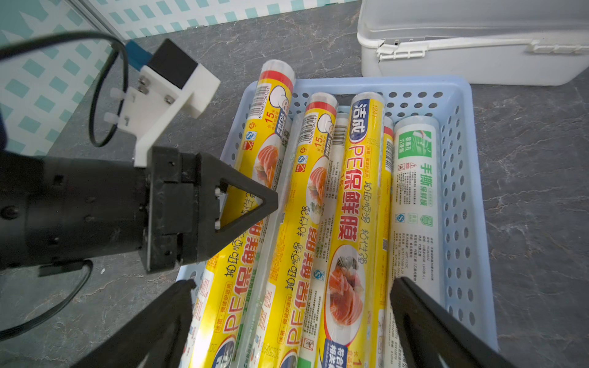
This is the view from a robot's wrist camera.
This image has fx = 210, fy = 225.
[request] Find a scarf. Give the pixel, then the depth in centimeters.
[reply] not in frame
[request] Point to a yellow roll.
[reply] (270, 127)
